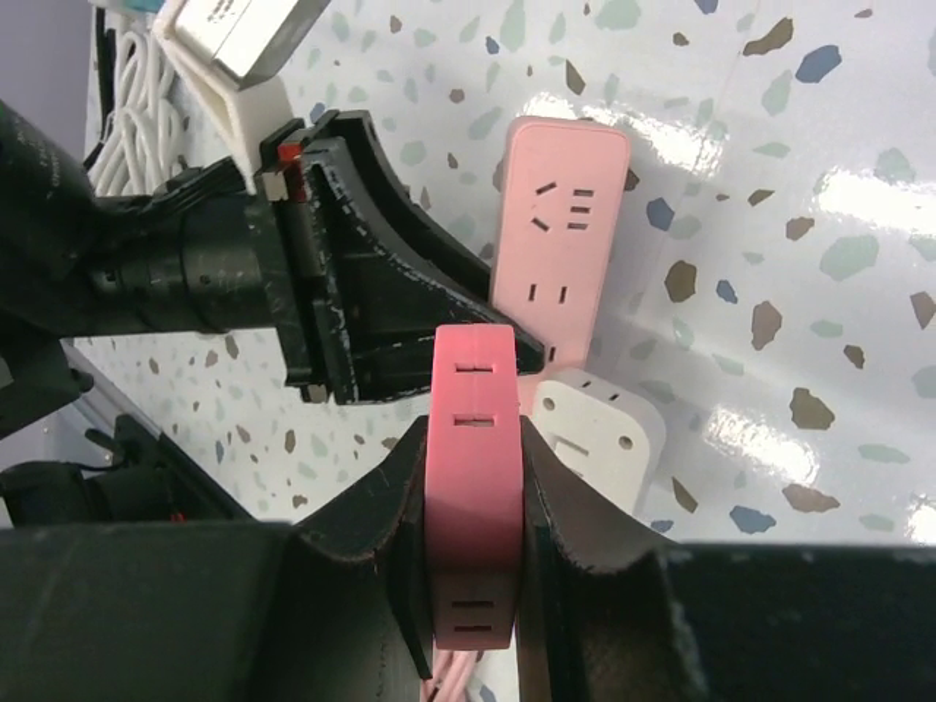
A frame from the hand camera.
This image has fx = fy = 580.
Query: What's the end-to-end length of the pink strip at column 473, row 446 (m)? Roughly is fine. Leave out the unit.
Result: 0.07
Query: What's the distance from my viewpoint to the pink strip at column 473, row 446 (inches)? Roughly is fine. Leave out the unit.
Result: 4
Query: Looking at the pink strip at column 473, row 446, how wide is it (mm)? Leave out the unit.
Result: 16
